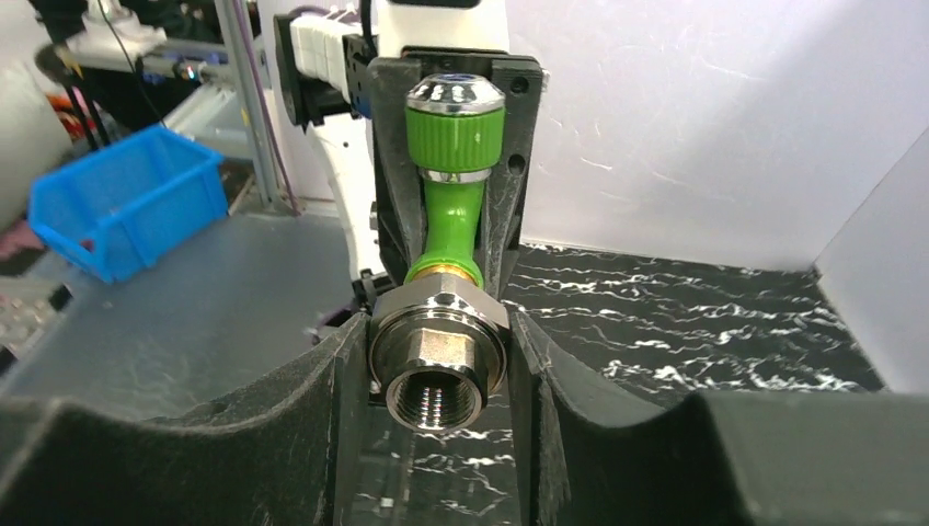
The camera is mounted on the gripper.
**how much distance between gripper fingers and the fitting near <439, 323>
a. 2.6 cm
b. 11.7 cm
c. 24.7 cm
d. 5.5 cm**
a. 2.6 cm

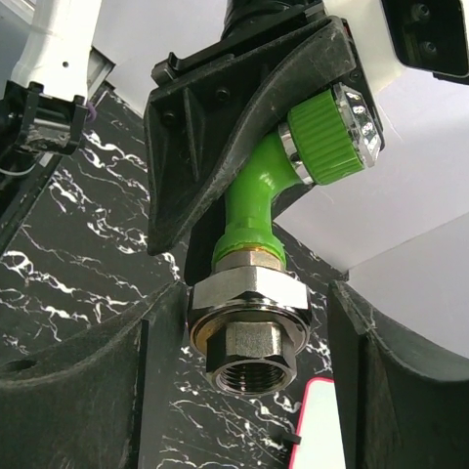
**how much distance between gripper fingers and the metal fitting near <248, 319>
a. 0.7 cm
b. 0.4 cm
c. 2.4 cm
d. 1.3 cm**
c. 2.4 cm

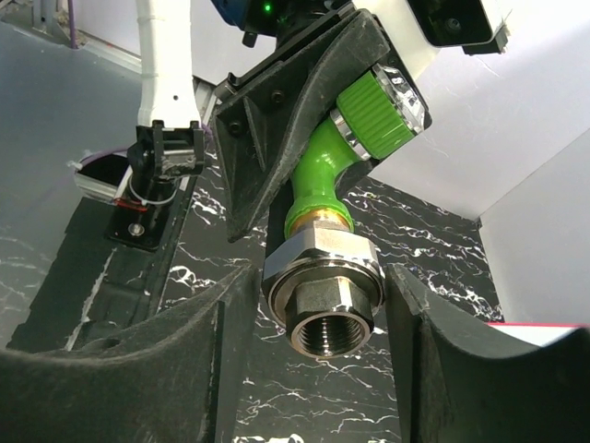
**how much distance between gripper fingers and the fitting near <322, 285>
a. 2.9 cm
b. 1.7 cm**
a. 2.9 cm

